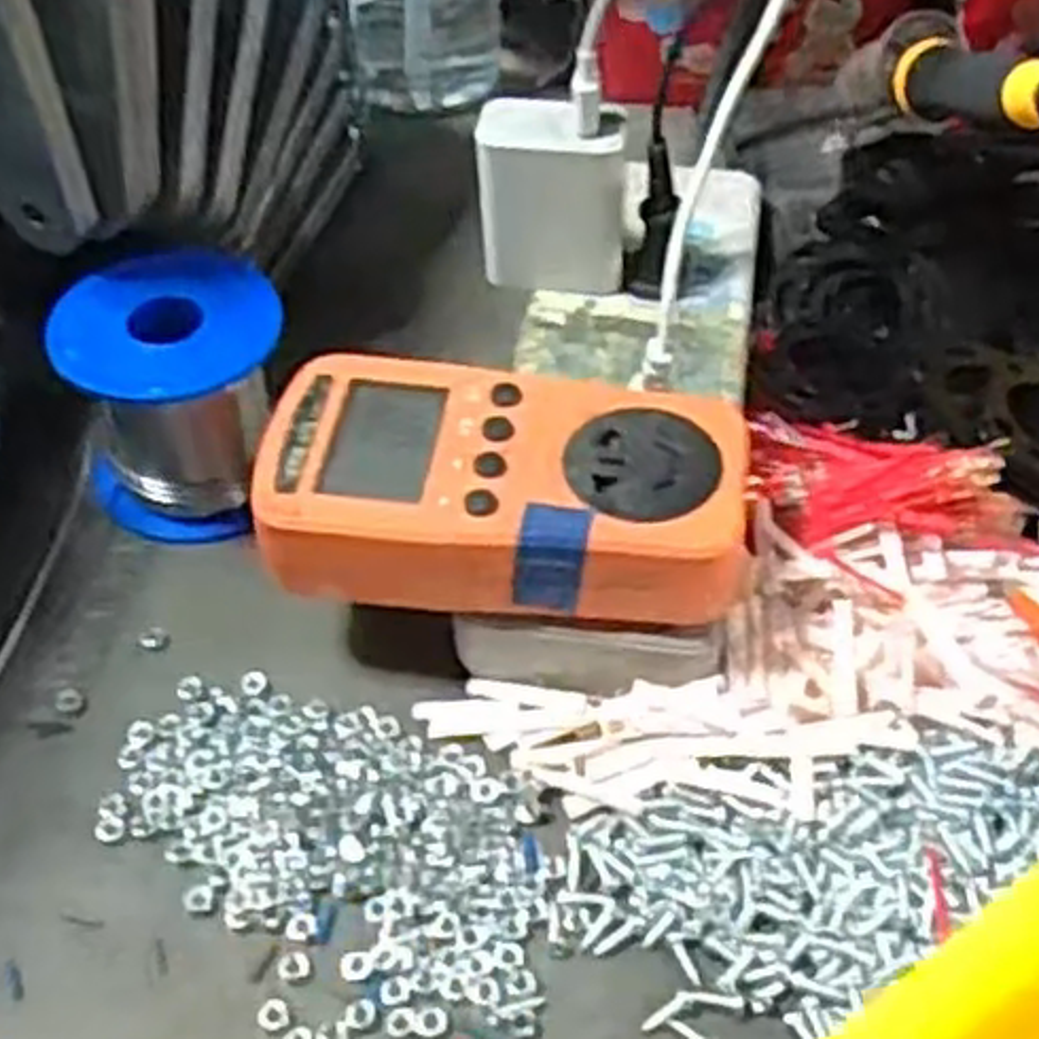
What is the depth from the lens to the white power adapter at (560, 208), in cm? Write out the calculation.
Edges: (552, 99), (552, 291)
Actual size parallel to the image plane ≈ 6.5 cm
Size in the image = 291 − 99 = 192 px
Focal length ≈ 1370 px
Distance = focal length × actual size ÷ size in the image = 1370 × 6.5 ÷ 192 = 46.4 cm
